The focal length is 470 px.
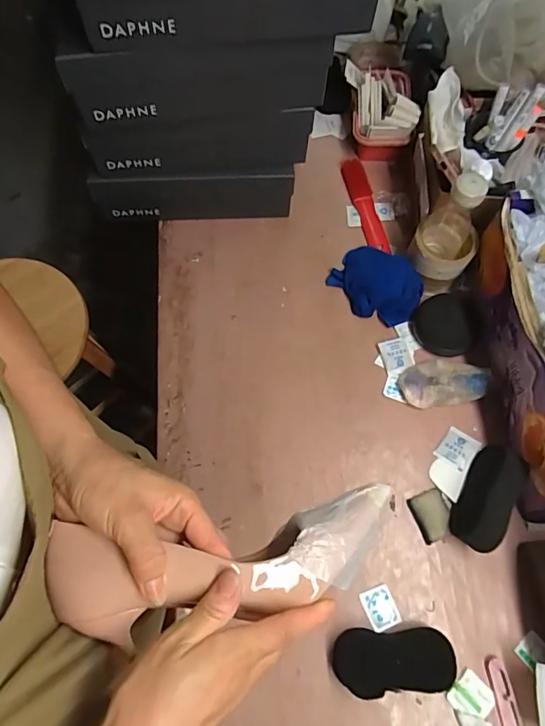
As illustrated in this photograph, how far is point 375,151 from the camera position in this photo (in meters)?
0.78

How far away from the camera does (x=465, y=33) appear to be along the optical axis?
0.66 m

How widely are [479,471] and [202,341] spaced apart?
414 mm

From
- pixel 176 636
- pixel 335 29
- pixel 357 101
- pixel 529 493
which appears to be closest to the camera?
pixel 176 636

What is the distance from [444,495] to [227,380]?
327 millimetres

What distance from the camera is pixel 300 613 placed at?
0.31 meters

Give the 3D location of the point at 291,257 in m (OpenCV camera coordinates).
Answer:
(0.029, -0.168, 0.743)

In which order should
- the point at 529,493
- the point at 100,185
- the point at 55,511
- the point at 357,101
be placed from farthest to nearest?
the point at 357,101 → the point at 100,185 → the point at 529,493 → the point at 55,511

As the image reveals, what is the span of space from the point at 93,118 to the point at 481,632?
75.6 cm

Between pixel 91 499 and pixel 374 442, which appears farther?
pixel 374 442

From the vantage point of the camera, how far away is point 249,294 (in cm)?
71.4

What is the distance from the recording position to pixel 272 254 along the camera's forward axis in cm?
74.4

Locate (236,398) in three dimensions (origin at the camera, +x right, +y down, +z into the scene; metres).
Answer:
(-0.051, 0.050, 0.658)

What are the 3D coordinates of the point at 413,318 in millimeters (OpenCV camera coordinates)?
(211, -66, 695)

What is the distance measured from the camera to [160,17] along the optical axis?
1.480ft

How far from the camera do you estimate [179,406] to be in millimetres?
643

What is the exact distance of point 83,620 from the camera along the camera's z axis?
289 millimetres

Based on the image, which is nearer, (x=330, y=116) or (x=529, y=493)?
(x=529, y=493)

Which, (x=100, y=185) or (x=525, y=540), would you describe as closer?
(x=525, y=540)

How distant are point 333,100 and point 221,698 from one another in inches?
33.59

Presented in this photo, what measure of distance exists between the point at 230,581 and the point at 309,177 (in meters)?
0.67

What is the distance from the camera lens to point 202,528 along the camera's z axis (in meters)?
0.32

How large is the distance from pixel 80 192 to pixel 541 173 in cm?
158.2
